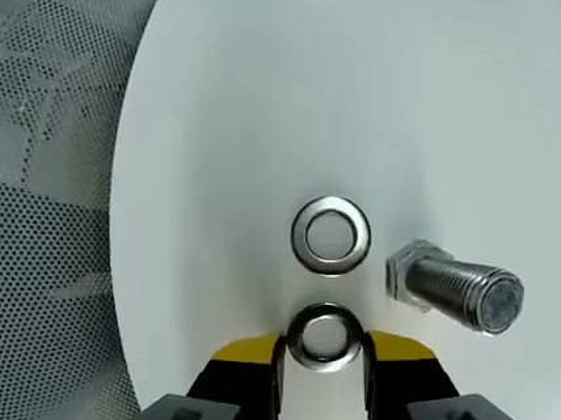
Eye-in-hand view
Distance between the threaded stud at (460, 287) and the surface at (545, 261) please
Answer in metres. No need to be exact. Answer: approx 0.12 metres
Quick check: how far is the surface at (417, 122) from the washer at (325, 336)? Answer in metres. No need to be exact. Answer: Looks like 0.12 metres.
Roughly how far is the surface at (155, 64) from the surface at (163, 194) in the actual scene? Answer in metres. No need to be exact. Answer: The distance is about 0.09 metres.
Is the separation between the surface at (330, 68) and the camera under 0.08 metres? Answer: no
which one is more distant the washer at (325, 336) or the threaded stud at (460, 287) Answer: Probably the washer.
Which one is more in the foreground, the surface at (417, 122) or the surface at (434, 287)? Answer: It looks like the surface at (434, 287) is nearer.
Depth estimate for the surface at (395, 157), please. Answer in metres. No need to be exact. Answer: Its depth is about 0.13 metres.
